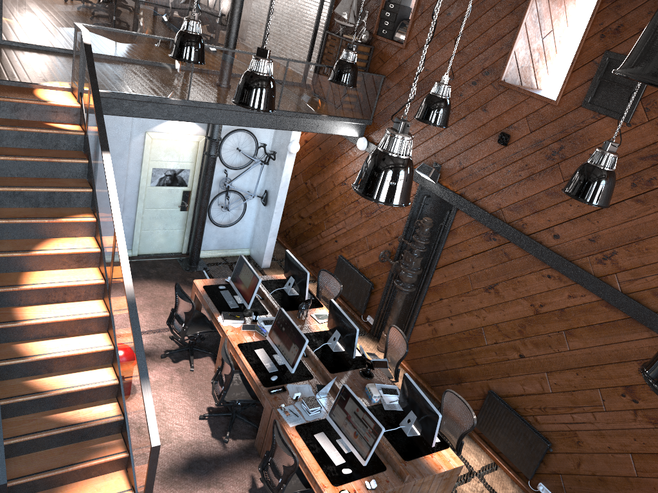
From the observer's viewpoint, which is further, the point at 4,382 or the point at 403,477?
the point at 403,477

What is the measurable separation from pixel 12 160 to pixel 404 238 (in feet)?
17.6

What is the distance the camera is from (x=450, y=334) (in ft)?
26.8

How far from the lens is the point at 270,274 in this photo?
10579 mm

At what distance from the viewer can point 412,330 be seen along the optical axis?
8811mm

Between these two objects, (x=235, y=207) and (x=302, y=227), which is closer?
(x=235, y=207)

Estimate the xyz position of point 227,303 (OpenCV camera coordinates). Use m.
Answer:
(-1.41, 0.79, 7.96)

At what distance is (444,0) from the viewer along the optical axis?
7.98m

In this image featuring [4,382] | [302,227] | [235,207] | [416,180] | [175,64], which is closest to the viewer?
[4,382]

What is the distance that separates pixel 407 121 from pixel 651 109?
3348mm

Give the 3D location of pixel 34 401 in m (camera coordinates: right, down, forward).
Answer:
(-2.68, 1.41, 5.19)

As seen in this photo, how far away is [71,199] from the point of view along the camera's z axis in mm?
6057

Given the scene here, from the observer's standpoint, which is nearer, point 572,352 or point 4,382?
point 4,382

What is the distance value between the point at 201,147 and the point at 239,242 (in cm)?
207

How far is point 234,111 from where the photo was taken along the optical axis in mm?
8098

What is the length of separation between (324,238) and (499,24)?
488 centimetres

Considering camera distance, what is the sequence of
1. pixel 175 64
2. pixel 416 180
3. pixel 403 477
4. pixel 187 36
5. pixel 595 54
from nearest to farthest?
1. pixel 403 477
2. pixel 595 54
3. pixel 187 36
4. pixel 175 64
5. pixel 416 180

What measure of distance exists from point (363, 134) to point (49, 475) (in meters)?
6.71

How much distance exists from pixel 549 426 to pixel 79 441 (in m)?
5.27

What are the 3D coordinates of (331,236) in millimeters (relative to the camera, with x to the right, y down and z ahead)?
(41, -183, 10459)

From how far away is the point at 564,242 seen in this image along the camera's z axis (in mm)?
6649

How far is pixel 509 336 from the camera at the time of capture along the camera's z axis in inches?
289

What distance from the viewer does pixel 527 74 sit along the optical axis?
7.45 meters
